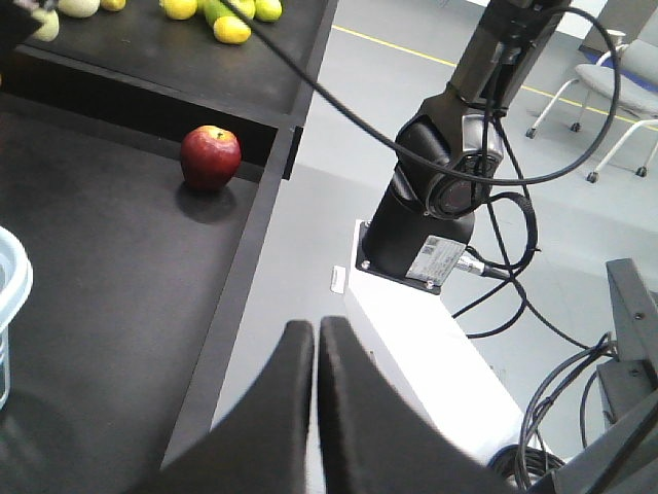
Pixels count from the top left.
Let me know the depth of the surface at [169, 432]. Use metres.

0.427 m or so.

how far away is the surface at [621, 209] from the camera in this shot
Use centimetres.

About 260.5 cm from the camera.

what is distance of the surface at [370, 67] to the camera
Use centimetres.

It's 319.1 cm away.

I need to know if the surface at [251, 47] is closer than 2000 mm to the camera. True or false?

true

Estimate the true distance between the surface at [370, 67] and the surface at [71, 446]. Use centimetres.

Roughly 307.4 cm.

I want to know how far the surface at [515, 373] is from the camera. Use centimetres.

Approximately 160.0 cm.

